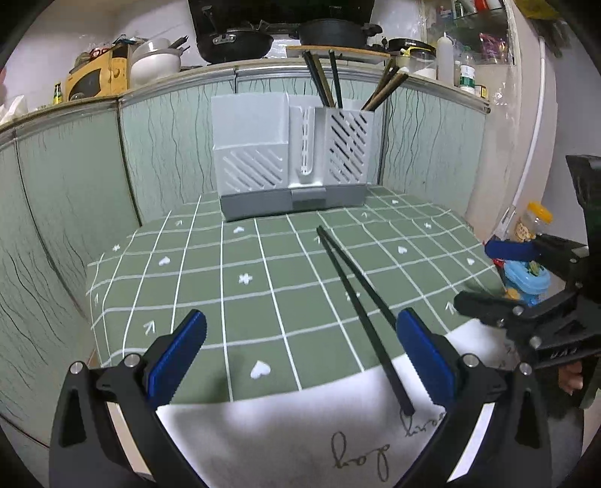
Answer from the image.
In camera coordinates, the cluttered kitchen counter located at column 169, row 75 has a depth of 18.9 in.
Seen from the camera, the spot at column 176, row 238 lies at a depth of 11.4 in.
From the viewpoint of this photo, the spot at column 230, row 210 is 12.5 in away.
In camera coordinates, the spot at column 221, row 368 has a depth of 5.8 in.
